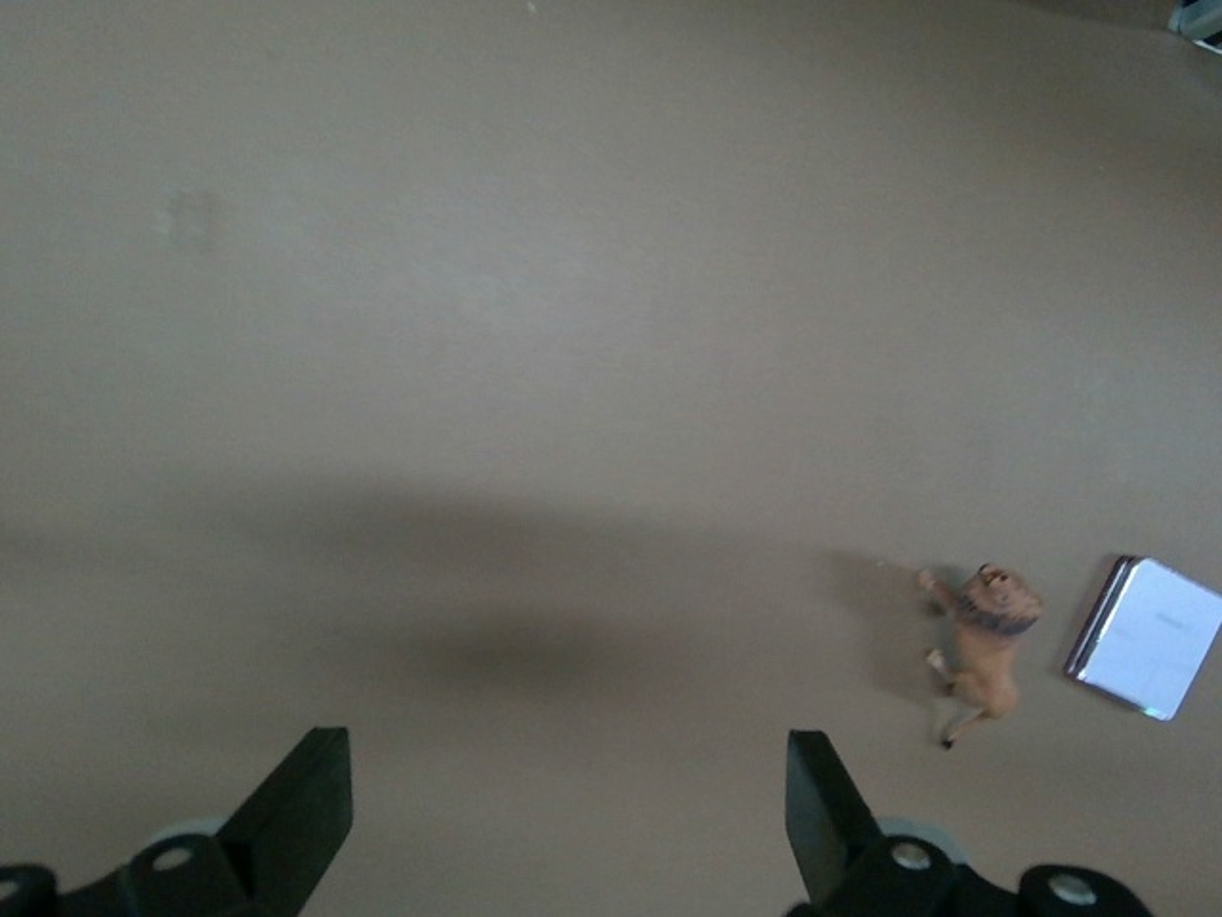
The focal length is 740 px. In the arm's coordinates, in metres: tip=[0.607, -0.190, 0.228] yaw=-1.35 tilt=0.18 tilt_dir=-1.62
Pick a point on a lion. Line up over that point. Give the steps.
Lion: at (995, 610)
Where the gripper would land: (521, 526)
Gap right in the picture ≈ 0.251 m
Gap up in the picture ≈ -0.050 m
Picture right, in the arm's axes = (cos(yaw), sin(yaw)) = (cos(-1.35), sin(-1.35)) = (0.219, -0.976)
Picture up, in the arm's axes = (-sin(yaw), cos(yaw)) = (0.976, 0.219)
Move = gap right · picture right + gap up · picture up = 0.251 · (0.219, -0.976) + (-0.050) · (0.976, 0.219) = (0.006, -0.256) m
Target = tip + move = (0.607, -0.190) + (0.006, -0.256) = (0.613, -0.446) m
Length of the move = √(0.006² + (-0.256)²) = 0.256 m
Lined up before the move (within 0.02 m)? 0.256 ≥ 0.02, so no
